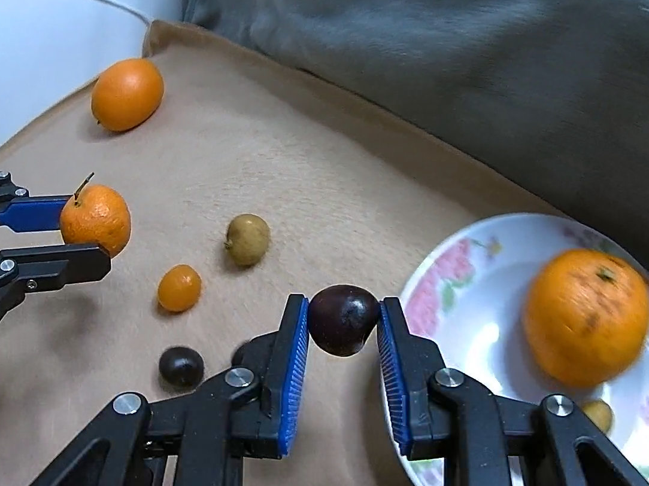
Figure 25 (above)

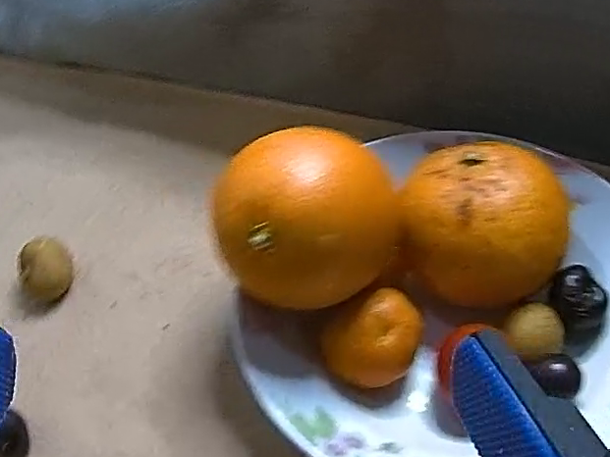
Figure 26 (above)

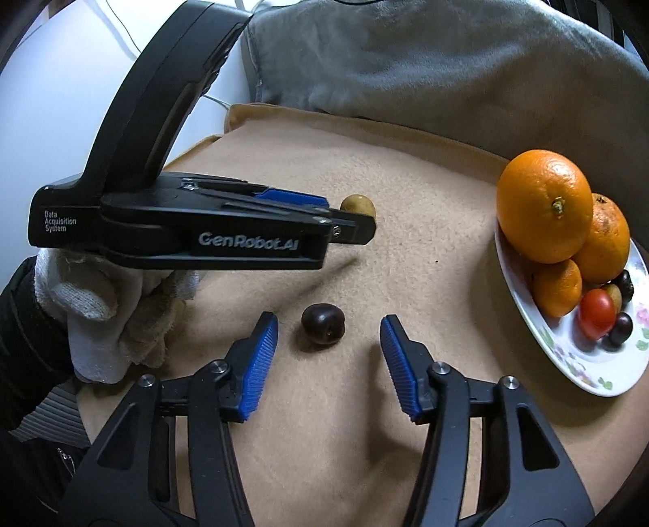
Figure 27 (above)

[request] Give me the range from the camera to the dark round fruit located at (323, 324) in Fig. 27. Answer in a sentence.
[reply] The dark round fruit located at (323, 324) in Fig. 27 sits about 125 mm away.
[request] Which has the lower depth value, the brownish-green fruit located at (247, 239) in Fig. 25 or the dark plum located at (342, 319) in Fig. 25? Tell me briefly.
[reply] the dark plum
